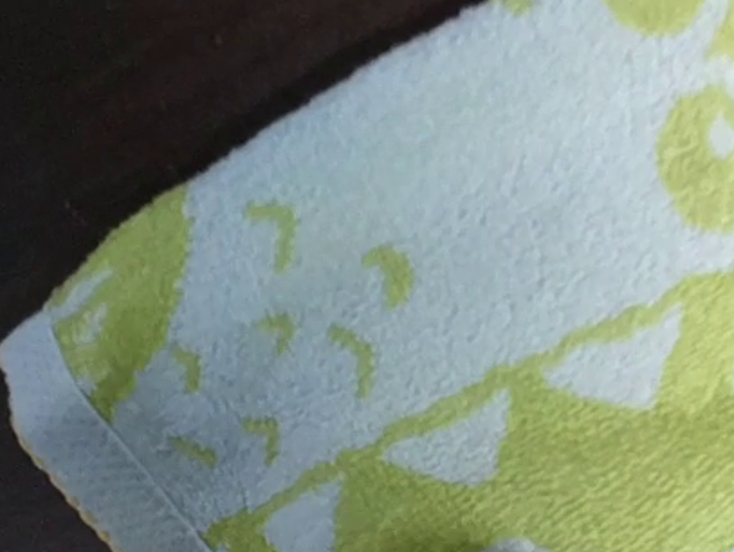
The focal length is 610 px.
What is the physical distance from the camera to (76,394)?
3.89 inches

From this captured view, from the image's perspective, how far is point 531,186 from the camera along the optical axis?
0.09 metres

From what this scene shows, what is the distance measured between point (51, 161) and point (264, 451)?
6.8cm

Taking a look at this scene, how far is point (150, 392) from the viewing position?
0.10 meters

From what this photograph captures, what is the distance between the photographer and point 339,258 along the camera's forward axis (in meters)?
0.10

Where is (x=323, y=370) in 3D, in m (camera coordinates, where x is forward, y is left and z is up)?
(0.097, 0.007, -0.015)

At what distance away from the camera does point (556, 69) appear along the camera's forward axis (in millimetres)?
92

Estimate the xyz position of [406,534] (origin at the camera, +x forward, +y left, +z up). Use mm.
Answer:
(98, -6, -44)

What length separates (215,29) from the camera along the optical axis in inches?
3.97

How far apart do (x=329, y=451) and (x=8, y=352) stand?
6.3 centimetres

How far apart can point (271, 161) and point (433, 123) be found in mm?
27

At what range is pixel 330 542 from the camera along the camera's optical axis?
0.10 metres

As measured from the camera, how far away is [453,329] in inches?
3.76

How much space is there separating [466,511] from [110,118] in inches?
3.72

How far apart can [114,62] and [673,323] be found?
11.1cm

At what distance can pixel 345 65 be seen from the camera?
10.1cm

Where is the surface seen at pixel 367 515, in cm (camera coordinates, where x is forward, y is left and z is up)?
(9.9, 0.1, -4.1)

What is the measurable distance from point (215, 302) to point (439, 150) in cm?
4.3
